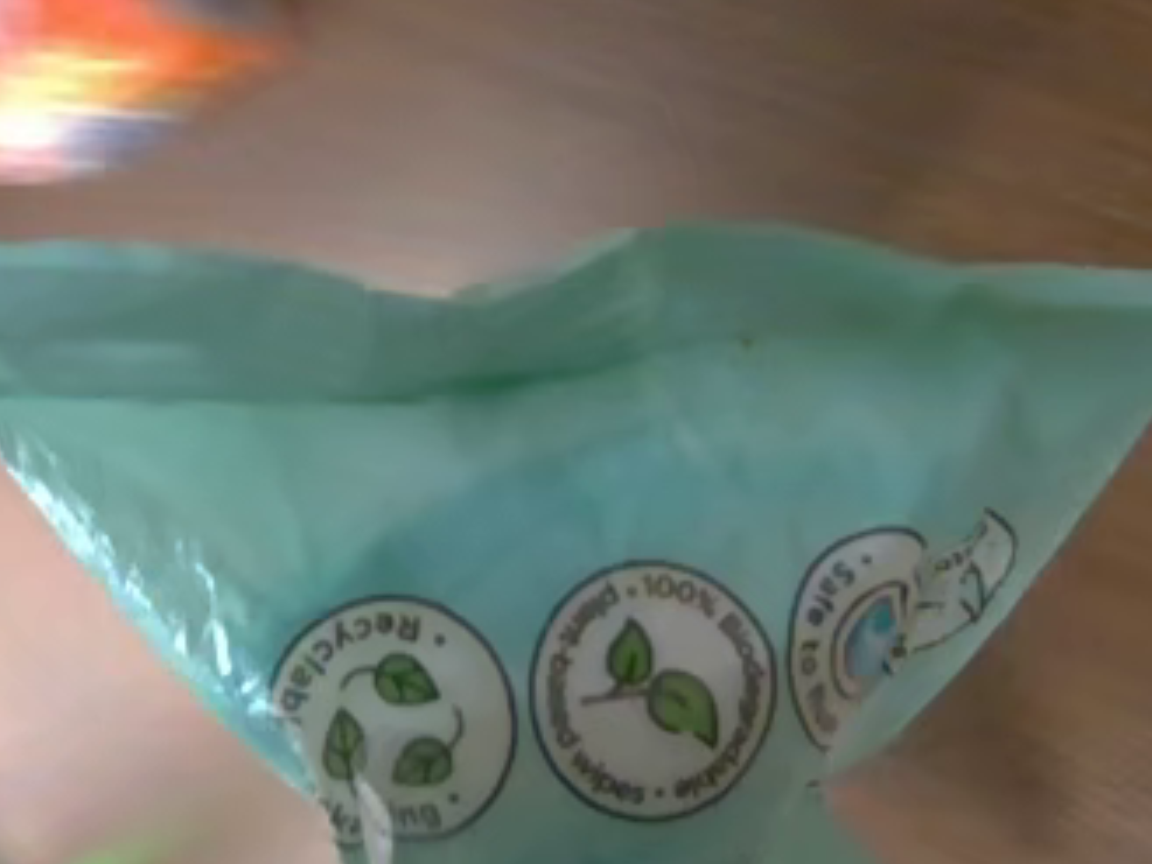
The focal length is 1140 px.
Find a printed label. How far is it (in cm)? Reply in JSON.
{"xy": [649, 673], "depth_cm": 6.6}
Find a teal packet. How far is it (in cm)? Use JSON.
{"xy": [565, 540], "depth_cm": 6.9}
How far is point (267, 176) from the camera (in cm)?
21.1
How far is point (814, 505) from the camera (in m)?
0.07
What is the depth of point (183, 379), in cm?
7.9
